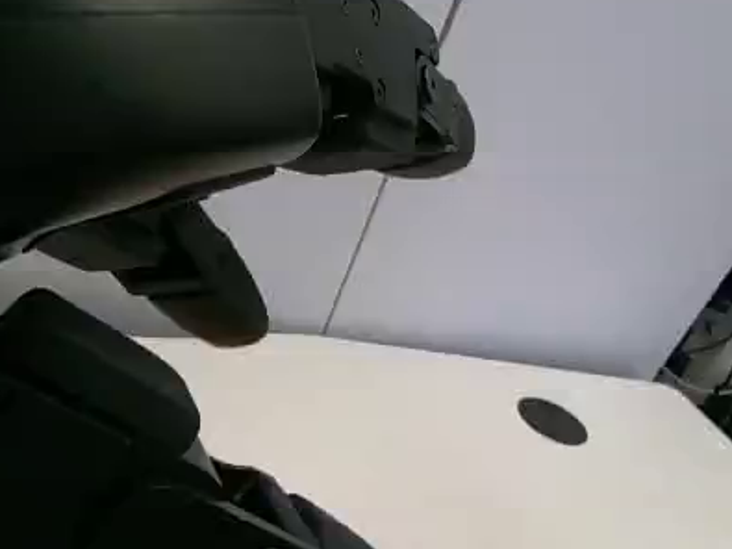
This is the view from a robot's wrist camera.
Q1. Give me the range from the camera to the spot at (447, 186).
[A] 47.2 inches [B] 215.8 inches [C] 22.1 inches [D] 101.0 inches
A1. [C] 22.1 inches

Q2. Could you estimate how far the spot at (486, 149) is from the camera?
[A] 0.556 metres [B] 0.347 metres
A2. [A] 0.556 metres

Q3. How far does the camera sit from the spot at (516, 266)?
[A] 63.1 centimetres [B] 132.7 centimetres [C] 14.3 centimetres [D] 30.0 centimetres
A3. [A] 63.1 centimetres

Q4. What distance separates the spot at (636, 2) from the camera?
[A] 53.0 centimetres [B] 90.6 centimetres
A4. [A] 53.0 centimetres

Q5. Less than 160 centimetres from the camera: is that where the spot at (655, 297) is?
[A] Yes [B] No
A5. [A] Yes

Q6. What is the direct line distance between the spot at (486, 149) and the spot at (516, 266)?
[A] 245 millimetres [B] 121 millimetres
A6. [B] 121 millimetres

